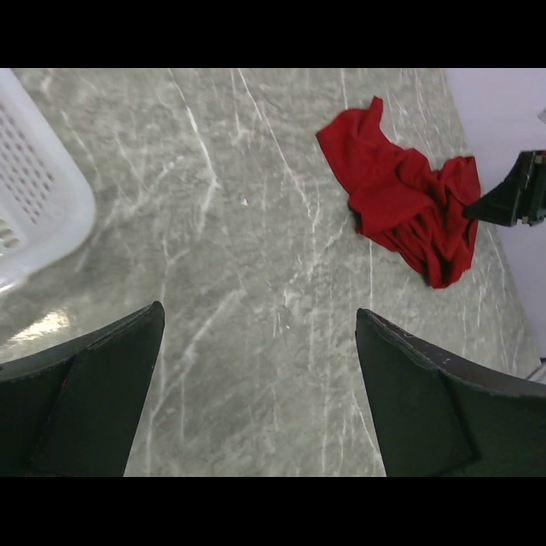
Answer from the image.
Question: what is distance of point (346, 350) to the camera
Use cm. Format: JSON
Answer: {"estimate_cm": 43.8}

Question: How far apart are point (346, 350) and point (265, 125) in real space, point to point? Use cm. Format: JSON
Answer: {"estimate_cm": 31.8}

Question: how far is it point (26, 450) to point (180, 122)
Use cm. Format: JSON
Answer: {"estimate_cm": 38.1}

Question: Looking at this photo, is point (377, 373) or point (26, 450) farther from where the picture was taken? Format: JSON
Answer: {"estimate": "point (377, 373)"}

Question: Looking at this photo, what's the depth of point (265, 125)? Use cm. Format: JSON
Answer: {"estimate_cm": 44.5}

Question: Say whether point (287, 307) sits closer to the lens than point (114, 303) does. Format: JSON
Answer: {"estimate": false}

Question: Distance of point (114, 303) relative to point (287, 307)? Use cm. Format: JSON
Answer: {"estimate_cm": 19.1}

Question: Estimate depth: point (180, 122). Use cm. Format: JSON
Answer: {"estimate_cm": 38.2}

